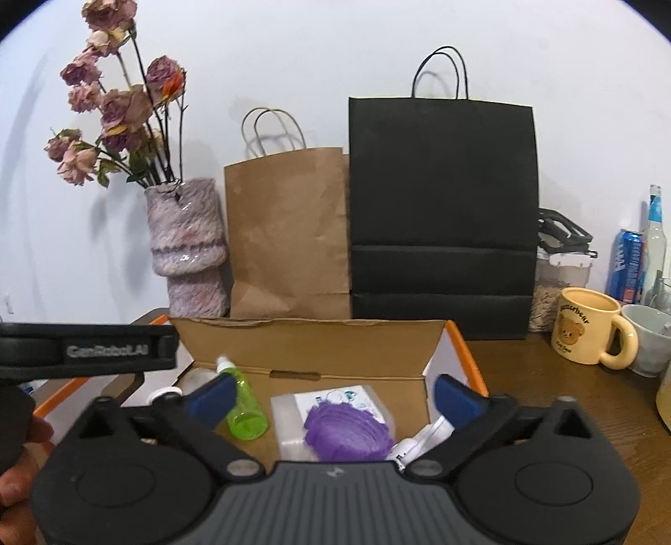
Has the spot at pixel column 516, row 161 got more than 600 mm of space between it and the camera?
No.
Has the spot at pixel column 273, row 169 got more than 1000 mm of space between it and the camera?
No.
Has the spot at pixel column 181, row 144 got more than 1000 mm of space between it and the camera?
No.
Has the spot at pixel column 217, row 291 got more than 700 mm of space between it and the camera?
No.
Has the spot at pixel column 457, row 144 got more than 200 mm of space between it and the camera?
Yes.
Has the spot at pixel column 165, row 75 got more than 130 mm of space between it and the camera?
Yes.
